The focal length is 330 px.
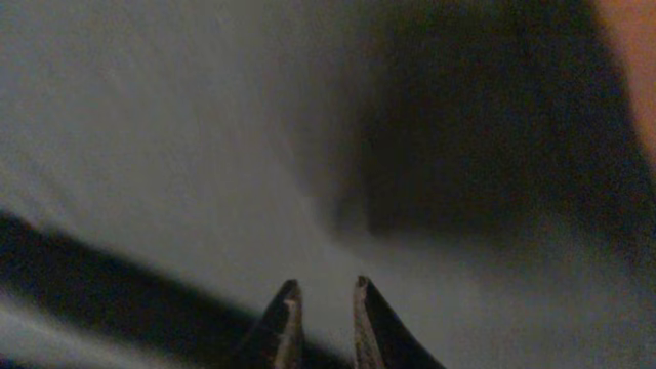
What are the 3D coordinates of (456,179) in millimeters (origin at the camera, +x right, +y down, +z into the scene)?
(43, -1, 109)

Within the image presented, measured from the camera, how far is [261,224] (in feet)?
0.42

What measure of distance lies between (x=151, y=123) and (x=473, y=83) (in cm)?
11.6

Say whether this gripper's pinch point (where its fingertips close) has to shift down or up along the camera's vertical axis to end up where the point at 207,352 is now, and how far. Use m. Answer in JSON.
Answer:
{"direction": "down", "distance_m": 0.038}

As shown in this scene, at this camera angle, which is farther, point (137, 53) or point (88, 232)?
point (88, 232)

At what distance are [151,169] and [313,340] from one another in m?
0.09

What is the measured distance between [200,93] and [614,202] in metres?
0.14

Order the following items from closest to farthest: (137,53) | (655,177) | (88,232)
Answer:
(655,177) < (137,53) < (88,232)

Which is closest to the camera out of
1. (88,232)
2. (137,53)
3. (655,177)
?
(655,177)

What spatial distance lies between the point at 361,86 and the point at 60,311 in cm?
16.1

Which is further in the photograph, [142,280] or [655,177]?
[142,280]

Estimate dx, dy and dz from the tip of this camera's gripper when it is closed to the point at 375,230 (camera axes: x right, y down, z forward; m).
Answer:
(0.018, -0.018, 0.023)

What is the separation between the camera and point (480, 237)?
111mm

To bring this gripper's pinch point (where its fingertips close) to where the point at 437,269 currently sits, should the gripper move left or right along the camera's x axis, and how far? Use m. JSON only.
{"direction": "right", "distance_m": 0.040}

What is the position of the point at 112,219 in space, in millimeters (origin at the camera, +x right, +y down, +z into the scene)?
(-90, 16, 140)

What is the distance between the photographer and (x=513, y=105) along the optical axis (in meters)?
0.10

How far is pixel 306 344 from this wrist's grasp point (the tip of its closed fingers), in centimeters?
4.8

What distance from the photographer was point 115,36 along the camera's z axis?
0.12 metres

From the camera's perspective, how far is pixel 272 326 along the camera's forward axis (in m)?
0.07

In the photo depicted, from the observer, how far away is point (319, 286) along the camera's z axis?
0.13 metres

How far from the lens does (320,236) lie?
0.12 metres

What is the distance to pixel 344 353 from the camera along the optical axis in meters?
0.13

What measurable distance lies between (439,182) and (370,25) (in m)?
0.06

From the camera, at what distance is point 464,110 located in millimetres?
104

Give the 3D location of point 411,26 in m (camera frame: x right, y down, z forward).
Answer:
(0.027, -0.049, 0.102)

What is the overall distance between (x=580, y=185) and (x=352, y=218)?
7.3cm

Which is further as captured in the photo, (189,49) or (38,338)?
(38,338)
